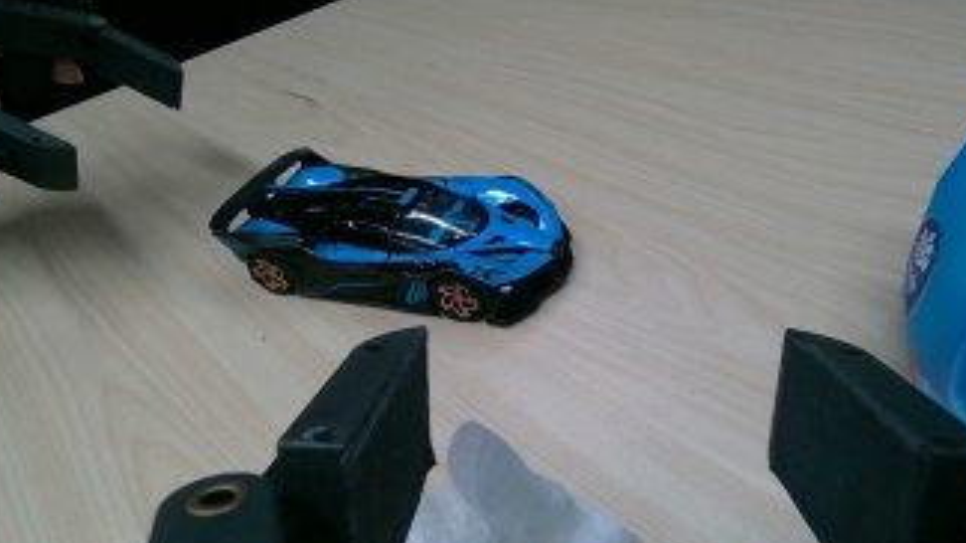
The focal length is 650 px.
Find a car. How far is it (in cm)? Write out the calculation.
Location: (401, 243)
Endpoints: (217, 210), (572, 261)
Size in pixels = √((572 - 217)² + (261 - 210)²) = 359 px
Actual size ≈ 15.3 cm
Distance from the camera = focal length · actual size / size in pixels = 650 · 15.3 / 359 = 27.7 cm
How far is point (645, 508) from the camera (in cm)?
18.3
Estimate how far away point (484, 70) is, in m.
0.44
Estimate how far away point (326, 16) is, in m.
0.59
